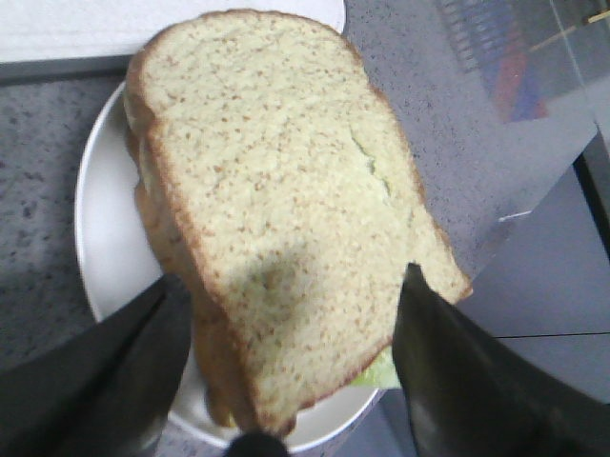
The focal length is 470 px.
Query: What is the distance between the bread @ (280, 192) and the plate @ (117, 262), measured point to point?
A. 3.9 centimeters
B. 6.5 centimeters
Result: B. 6.5 centimeters
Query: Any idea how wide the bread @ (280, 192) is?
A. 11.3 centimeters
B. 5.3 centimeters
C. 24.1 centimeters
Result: A. 11.3 centimeters
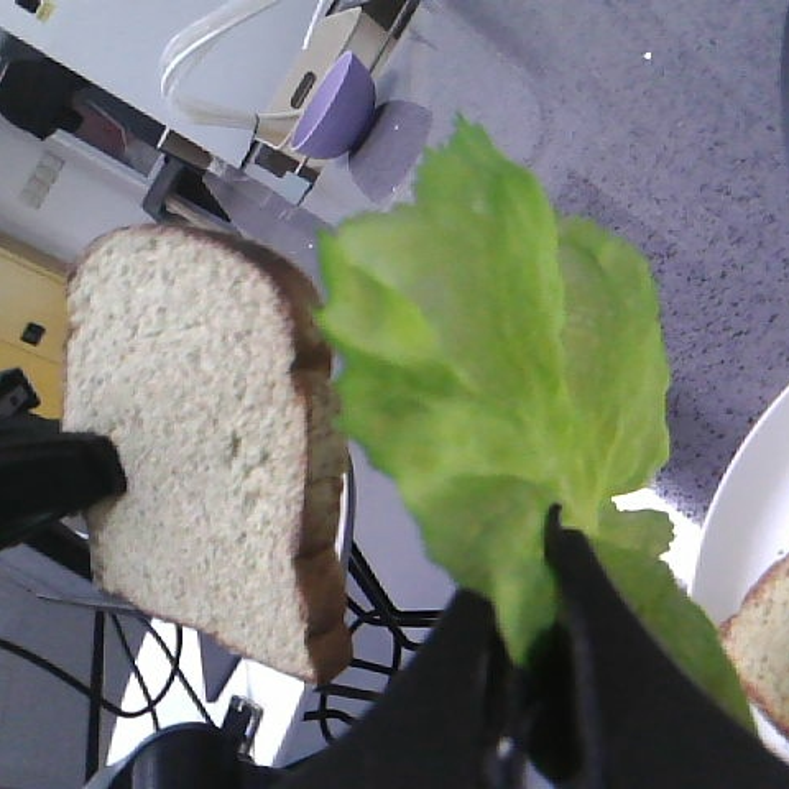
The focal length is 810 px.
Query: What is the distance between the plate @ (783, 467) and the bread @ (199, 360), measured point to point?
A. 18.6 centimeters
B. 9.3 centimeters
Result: A. 18.6 centimeters
